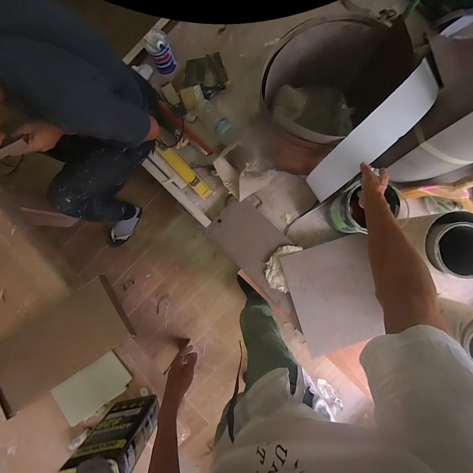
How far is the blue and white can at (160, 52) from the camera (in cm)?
93.5
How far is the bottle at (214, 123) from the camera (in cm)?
95.1
